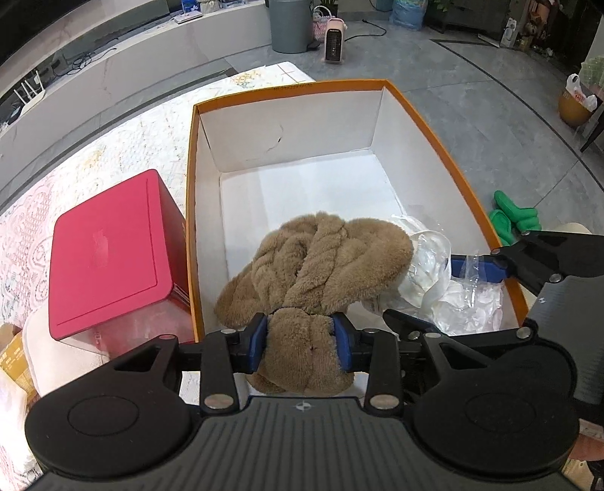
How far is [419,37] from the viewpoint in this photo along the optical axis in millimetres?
1510

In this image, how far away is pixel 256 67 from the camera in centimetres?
122.5

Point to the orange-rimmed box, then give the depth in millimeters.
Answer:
(402,132), 258 millimeters

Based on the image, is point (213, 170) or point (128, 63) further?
point (128, 63)

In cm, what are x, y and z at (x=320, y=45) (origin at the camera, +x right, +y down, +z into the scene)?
(10.8, -121.7, 132.6)

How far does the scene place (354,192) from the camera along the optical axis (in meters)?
0.32

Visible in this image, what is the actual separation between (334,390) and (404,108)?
25.3 cm

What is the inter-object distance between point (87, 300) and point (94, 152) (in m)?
0.40

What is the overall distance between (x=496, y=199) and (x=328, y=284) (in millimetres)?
906

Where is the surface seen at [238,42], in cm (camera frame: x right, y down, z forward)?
(-36.8, -120.7, 125.6)

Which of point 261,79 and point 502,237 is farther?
point 502,237

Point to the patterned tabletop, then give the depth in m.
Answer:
(125,144), 0.387 m

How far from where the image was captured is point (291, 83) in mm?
446

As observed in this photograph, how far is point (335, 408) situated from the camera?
6.1cm

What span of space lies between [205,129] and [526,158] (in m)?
1.33

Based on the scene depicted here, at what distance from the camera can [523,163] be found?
907 millimetres

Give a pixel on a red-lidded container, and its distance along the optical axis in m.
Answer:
(110,253), 0.164 m

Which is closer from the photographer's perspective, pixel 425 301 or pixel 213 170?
pixel 425 301

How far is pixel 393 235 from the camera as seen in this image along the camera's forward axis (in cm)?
13.9

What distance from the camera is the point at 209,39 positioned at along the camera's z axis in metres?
1.16
